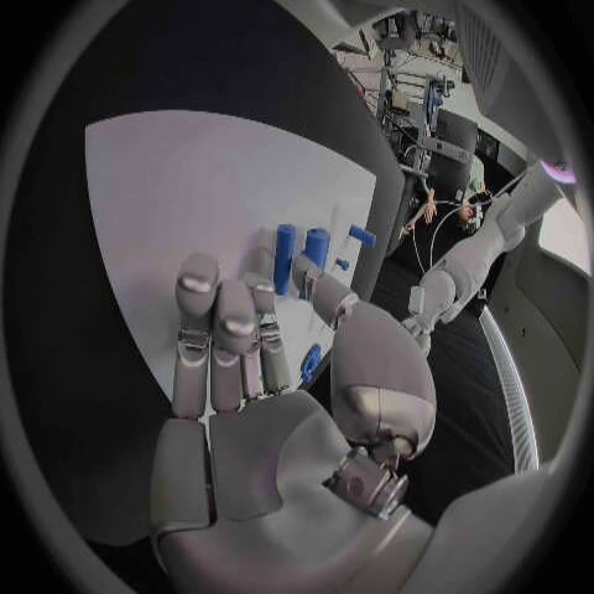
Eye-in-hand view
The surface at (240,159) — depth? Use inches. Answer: roughly 3.6in
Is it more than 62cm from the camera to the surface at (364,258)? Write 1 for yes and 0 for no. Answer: 0
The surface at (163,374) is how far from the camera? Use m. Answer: roughly 0.103m
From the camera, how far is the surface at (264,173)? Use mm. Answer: roughly 110mm
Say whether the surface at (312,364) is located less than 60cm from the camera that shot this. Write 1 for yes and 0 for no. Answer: 1
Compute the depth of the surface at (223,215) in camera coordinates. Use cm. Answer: roughly 10.0cm
